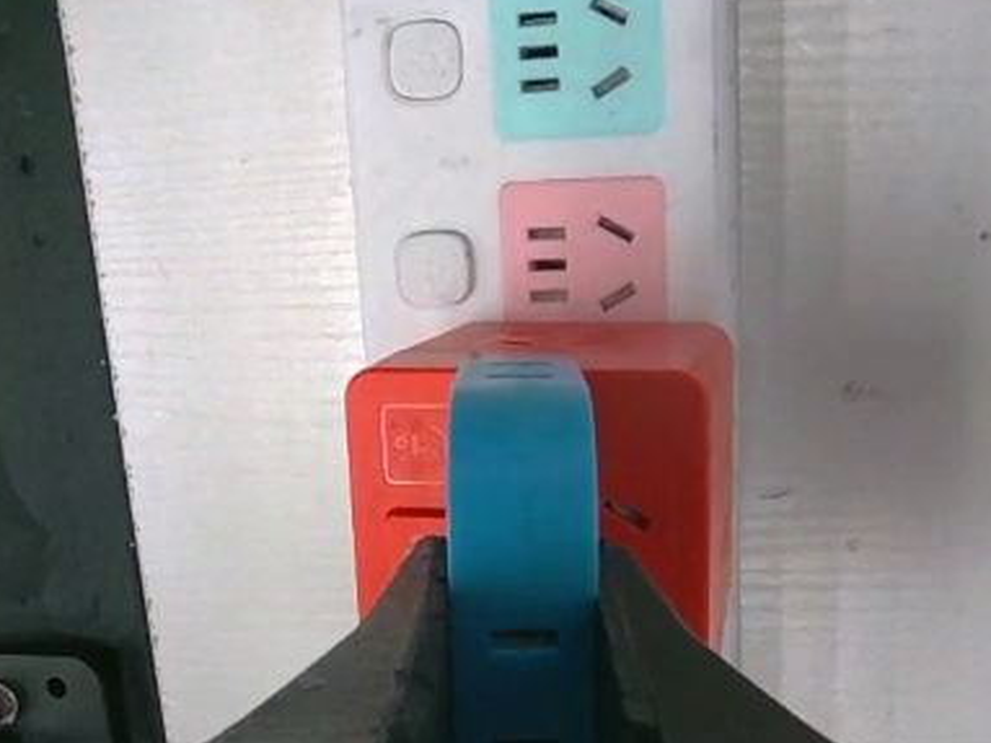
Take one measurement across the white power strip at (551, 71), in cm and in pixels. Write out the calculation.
Actual size ~ 7.7 cm
Opposite edges: (347, 79), (735, 64)
Apparent size = sqrt((735 - 347)**2 + (79 - 64)**2) = 388 px
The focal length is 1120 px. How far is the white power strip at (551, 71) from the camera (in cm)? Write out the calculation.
Distance = focal length * actual size / apparent size = 1120 * 7.7 / 388 = 22.2 cm
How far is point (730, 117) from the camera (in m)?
0.219
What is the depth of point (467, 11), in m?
0.215
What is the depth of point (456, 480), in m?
0.125
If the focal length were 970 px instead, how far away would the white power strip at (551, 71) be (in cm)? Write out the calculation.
Distance = focal length * actual size / apparent size = 970 * 7.7 / 388 = 19.2 cm
